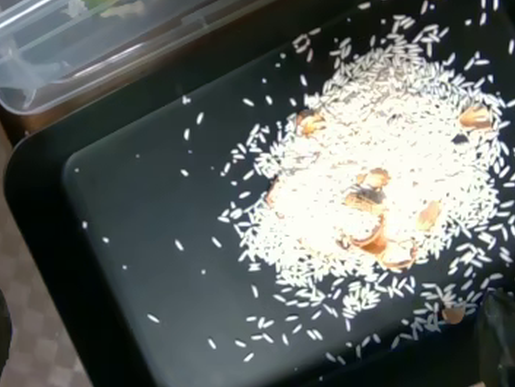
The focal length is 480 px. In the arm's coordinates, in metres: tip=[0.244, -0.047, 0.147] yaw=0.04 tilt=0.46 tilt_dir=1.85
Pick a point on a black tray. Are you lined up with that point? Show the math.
Black tray: pixel (80, 178)
Going straight down, the gripper lands at: (272, 229)
Gap right in the picture ≈ -0.107 m
Gap up in the picture ≈ 0.025 m
Picture right, in the arm's axes = (cos(yaw), sin(yaw)) = (cos(0.04), sin(0.04)) = (0.999, 0.040)
Picture up, in the arm's axes = (-sin(yaw), cos(yaw)) = (-0.040, 0.999)
Move = gap right × picture right + gap up × picture up = -0.107 × (0.999, 0.040) + 0.025 × (-0.040, 0.999) = (-0.108, 0.021) m
New position = tip + move = (0.244, -0.047) + (-0.108, 0.021) = (0.136, -0.026) m
Length of the move = √((-0.108)² + 0.021²) = 0.110 m
Lined up (within 0.02 m)? 0.110 ≥ 0.02, so no
